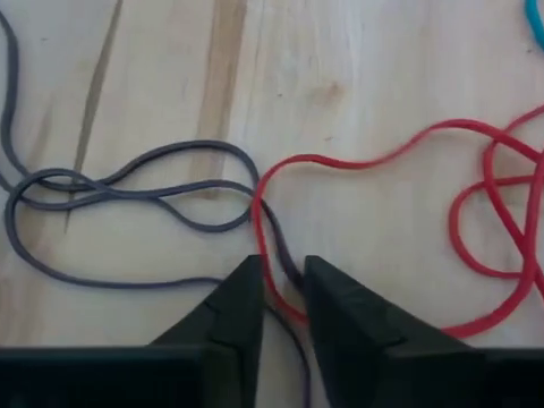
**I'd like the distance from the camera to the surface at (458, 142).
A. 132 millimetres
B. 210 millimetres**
A

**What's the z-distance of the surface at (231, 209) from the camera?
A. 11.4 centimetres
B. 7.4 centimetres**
A

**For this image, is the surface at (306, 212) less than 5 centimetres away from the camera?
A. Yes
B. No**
B

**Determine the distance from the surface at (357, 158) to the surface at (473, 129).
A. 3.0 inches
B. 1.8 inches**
B

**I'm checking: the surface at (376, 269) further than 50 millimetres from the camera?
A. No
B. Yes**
B

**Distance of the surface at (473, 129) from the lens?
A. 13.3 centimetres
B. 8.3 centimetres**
A

